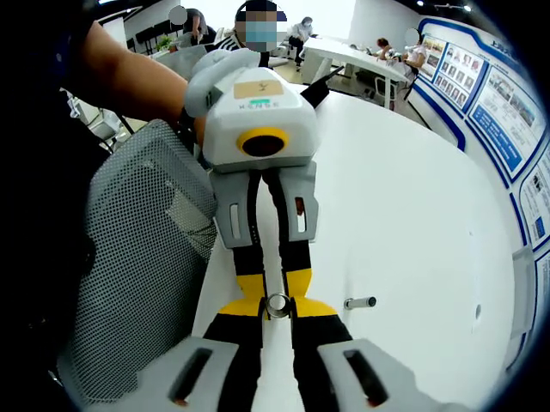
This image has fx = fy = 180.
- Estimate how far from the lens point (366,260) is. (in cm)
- 23.4 cm
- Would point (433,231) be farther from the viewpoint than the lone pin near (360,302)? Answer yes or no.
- yes
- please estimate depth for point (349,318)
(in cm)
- 19.4 cm
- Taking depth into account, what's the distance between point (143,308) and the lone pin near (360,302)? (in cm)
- 25.0 cm
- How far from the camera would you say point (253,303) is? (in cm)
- 9.7 cm
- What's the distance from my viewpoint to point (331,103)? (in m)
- 0.460 m
